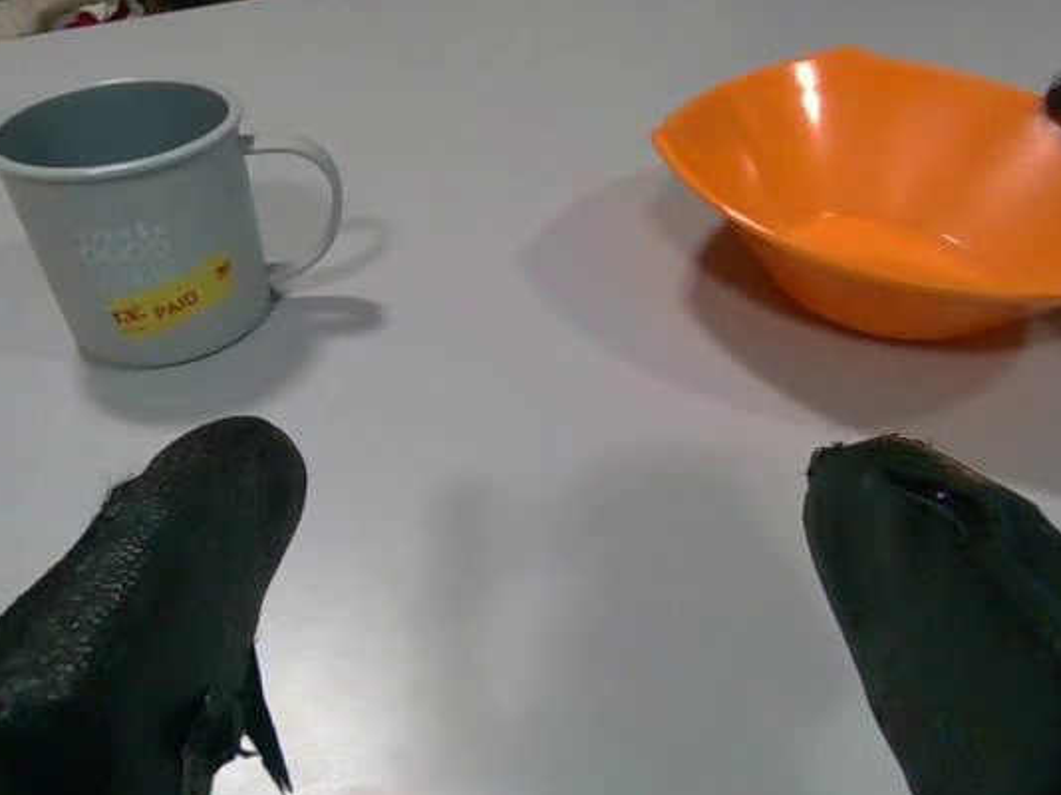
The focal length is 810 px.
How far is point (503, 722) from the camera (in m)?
0.196
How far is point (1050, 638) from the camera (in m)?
0.065
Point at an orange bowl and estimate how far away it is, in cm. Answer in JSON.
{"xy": [910, 199], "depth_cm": 35.4}
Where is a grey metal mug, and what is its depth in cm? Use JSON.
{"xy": [126, 173], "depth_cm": 23.8}
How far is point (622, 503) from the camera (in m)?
0.246
